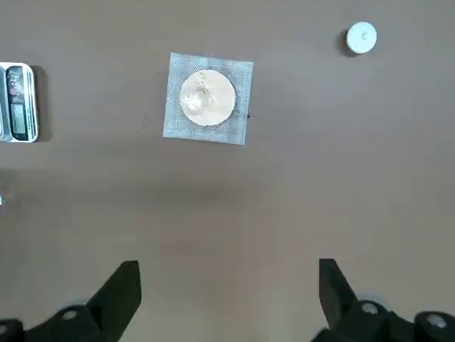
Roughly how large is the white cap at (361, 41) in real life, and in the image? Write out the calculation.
Physical size ≈ 5.2 cm
Opposite edges: (361, 22), (361, 53)
Apparent size = 53 − 22 = 31 px
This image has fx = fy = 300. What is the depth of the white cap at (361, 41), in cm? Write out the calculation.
Depth = focal length × physical size / apparent size = 300 × 5.2 / 31 = 50.3 cm
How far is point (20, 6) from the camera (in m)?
0.56
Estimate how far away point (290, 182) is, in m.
0.61
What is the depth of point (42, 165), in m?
0.61
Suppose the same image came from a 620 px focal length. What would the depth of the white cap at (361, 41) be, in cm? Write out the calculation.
Depth = focal length × physical size / apparent size = 620 × 5.2 / 31 = 104.0 cm
